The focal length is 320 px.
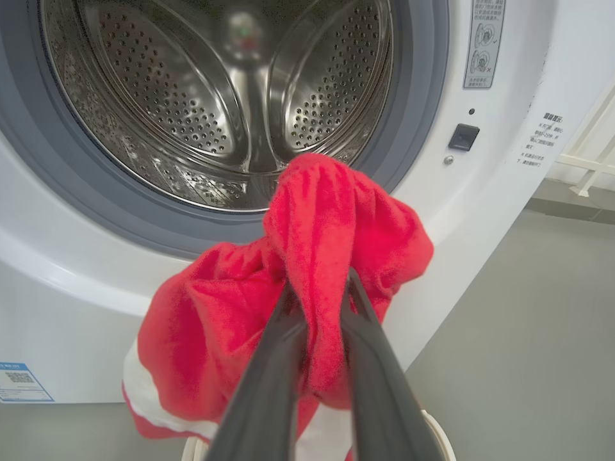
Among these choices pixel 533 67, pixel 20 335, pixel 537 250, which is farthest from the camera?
pixel 537 250

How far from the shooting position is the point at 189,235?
31.0cm

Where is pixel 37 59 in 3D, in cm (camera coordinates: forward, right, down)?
(21.7, -19.1, -12.1)

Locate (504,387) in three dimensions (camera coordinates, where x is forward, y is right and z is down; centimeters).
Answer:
(61.2, 39.7, 31.7)

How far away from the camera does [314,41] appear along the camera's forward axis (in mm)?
504

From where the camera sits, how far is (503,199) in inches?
11.66

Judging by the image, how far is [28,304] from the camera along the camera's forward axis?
305mm

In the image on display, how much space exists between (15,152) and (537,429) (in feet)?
2.735

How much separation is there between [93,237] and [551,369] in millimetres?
886

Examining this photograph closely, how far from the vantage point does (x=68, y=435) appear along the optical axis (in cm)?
42.4

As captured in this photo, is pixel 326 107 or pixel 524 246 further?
pixel 524 246

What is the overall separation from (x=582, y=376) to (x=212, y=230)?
0.861 metres

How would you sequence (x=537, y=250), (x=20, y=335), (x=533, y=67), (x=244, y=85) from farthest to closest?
(x=537, y=250) > (x=244, y=85) > (x=20, y=335) > (x=533, y=67)

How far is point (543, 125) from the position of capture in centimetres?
24.9

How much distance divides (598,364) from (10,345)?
1.099 metres

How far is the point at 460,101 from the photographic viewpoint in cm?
24.6

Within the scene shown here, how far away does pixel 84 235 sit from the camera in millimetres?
286

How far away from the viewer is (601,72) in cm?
22.4

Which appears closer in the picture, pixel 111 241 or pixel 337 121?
pixel 111 241

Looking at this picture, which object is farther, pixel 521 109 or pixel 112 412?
pixel 112 412

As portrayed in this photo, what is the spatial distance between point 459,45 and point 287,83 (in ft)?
1.244

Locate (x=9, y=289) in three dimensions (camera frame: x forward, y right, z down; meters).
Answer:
(0.289, -0.273, 0.054)

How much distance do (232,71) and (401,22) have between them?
393 mm
